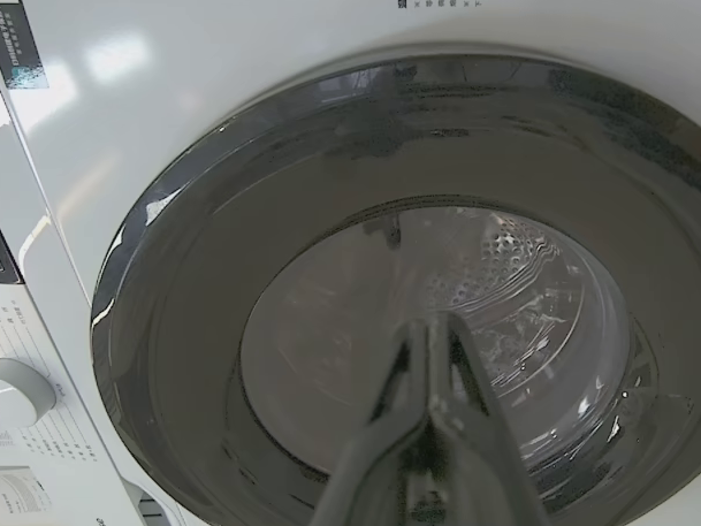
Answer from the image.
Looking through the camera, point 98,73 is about 33.8 cm away.
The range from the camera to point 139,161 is 36.3 cm.
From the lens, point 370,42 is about 31.8 cm away.
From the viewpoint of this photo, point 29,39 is 33.2 cm away.
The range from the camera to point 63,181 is 37.5 cm.
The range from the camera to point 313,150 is 31.2 cm.
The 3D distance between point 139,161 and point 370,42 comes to 15.6 cm.
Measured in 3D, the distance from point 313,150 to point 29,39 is 16.6 cm.
